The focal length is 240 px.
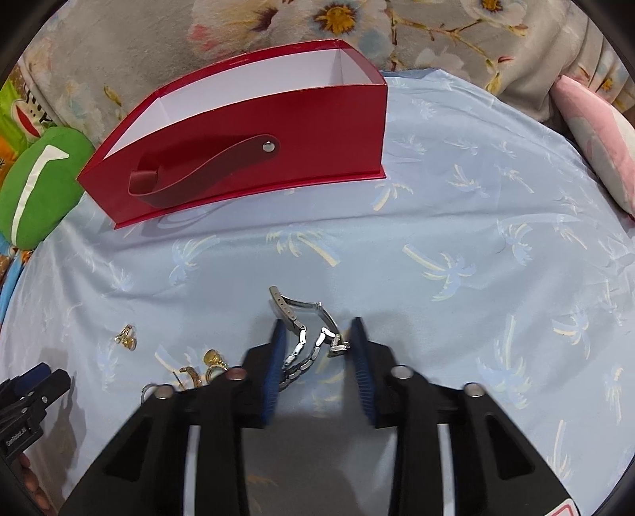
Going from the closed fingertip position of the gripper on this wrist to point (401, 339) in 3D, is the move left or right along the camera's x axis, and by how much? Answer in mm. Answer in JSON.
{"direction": "right", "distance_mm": 43}

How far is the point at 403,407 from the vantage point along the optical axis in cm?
6.4

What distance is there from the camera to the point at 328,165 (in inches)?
7.99

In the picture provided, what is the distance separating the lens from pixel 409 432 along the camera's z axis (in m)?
0.052

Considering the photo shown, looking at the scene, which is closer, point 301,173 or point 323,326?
point 323,326

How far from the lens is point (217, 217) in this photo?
202 mm

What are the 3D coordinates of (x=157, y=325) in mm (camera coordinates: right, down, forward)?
(-112, 41, 140)

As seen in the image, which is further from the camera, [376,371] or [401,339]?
[401,339]

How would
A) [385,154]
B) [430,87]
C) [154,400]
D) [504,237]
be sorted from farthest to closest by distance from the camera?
[430,87] → [385,154] → [504,237] → [154,400]

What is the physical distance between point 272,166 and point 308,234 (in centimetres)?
7.6

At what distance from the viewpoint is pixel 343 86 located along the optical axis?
5.40 inches

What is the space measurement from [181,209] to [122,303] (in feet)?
0.373

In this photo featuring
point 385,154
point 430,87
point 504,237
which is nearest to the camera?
point 504,237

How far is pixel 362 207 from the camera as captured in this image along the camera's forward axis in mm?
189

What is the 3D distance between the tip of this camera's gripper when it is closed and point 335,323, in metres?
0.010

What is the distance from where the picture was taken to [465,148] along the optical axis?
246 mm

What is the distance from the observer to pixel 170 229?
8.02 inches

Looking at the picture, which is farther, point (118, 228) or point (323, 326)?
point (118, 228)

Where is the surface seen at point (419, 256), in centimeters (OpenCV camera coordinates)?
(6.6, -0.7, 15.4)

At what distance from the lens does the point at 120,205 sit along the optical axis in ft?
0.675

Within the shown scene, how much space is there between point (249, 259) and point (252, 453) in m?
0.123

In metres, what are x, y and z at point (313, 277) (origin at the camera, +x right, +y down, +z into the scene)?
(-0.004, 0.007, 0.153)

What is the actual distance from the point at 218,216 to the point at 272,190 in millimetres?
54

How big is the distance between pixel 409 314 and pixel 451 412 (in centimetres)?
7.1

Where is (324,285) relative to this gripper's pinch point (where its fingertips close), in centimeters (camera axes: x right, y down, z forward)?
(0.2, -2.5, 1.9)

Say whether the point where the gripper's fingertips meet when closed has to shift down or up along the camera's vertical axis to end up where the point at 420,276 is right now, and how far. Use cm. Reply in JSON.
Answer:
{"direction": "up", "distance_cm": 3.1}

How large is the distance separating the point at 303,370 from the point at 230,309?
61mm
